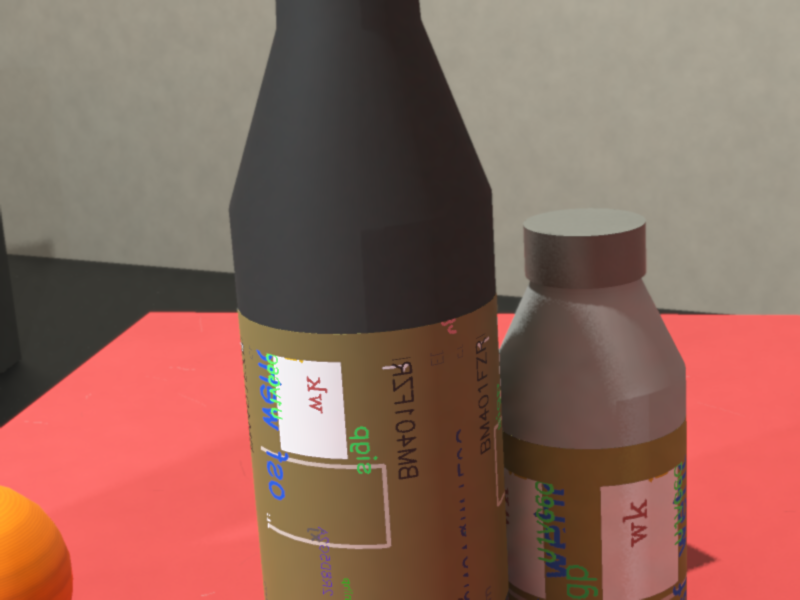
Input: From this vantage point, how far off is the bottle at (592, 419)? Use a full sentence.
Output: The bottle at (592, 419) lies at roughly 33.5 centimetres from the camera.
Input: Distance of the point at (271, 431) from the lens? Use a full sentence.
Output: From the look of it, the point at (271, 431) is 31.5 centimetres from the camera.
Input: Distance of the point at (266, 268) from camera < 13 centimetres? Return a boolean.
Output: False
